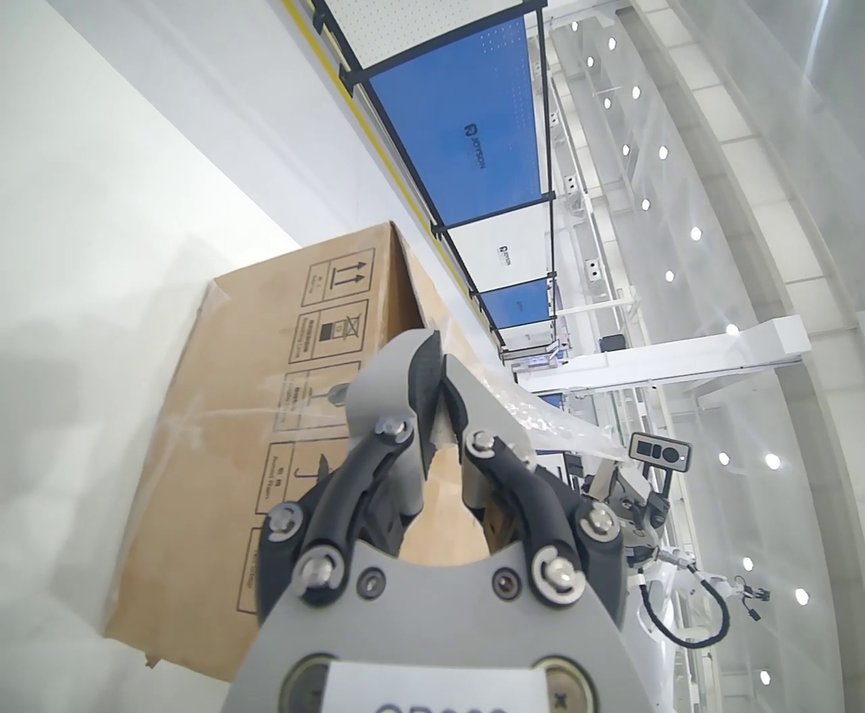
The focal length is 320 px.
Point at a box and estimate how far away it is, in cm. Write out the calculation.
Pixel: (251, 424)
Opposite edges: (124, 641), (376, 226)
Span in the image = √((376 - 124)² + (641 - 226)²) = 486 px
Real span ≈ 24.6 cm
Distance = focal length · real span / span in the image = 320 · 24.6 / 486 = 16.2 cm
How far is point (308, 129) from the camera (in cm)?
140.0
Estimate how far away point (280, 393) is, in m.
0.165
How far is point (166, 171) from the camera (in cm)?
22.2
